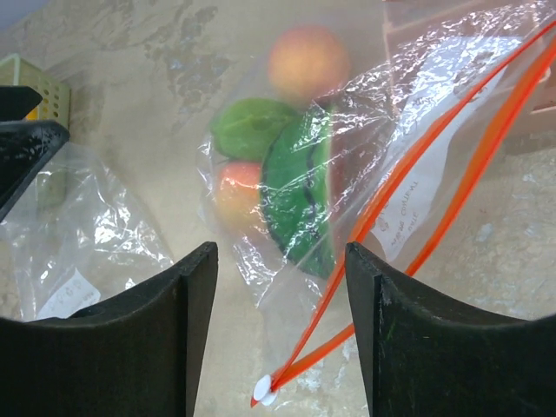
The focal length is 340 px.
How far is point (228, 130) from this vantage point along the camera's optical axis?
294mm

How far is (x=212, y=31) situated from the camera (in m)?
0.43

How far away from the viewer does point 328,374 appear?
0.30 meters

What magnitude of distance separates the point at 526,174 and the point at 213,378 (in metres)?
0.34

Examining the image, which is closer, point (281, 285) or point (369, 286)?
point (369, 286)

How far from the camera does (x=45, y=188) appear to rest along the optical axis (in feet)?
1.60

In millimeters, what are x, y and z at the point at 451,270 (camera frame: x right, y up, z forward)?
(134, -46, 272)

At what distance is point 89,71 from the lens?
21.00 inches

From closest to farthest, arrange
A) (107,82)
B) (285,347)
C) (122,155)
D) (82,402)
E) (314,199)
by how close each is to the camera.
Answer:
(82,402), (314,199), (285,347), (122,155), (107,82)

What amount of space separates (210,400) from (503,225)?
320mm

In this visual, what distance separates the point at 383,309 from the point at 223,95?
365mm

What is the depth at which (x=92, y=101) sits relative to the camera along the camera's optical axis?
0.52 metres

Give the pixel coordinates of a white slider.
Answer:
(263, 391)

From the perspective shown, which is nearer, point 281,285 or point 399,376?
point 399,376

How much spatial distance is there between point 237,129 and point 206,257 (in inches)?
7.40

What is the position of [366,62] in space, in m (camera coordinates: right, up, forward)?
(0.080, 0.147, 0.331)

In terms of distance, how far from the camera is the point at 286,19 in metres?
0.38

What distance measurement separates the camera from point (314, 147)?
0.815 ft
